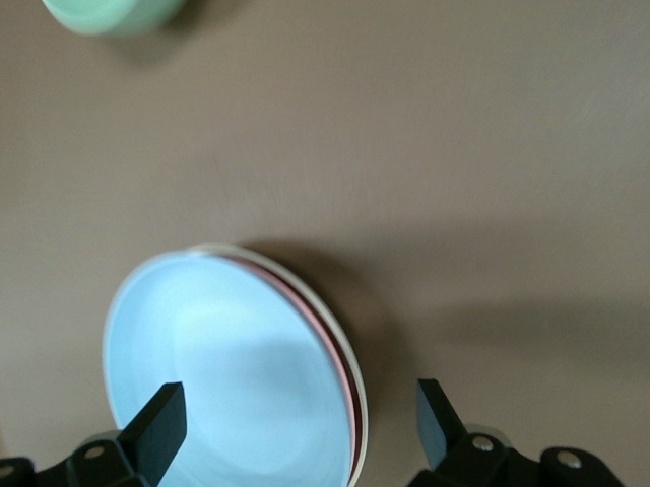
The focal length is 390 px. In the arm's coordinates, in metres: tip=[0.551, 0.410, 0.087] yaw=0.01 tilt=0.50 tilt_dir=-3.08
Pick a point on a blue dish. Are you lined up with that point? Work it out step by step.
Blue dish: at (223, 376)
Where the gripper would land: (373, 326)
Gap right in the picture: about -0.099 m
Gap up in the picture: about -0.043 m
Picture right, in the arm's axes = (cos(yaw), sin(yaw)) = (cos(0.01), sin(0.01)) = (1.000, 0.010)
Picture up, in the arm's axes = (-sin(yaw), cos(yaw)) = (-0.010, 1.000)
Move = gap right * picture right + gap up * picture up = -0.099 * (1.000, 0.010) + (-0.043) * (-0.010, 1.000) = (-0.099, -0.044) m
Target = tip + move = (0.551, 0.410) + (-0.099, -0.044) = (0.452, 0.366) m
Distance to move = sqrt((-0.099)^2 + (-0.044)^2) = 0.108 m
Lined up (within 0.02 m)? 0.108 >= 0.02, so no
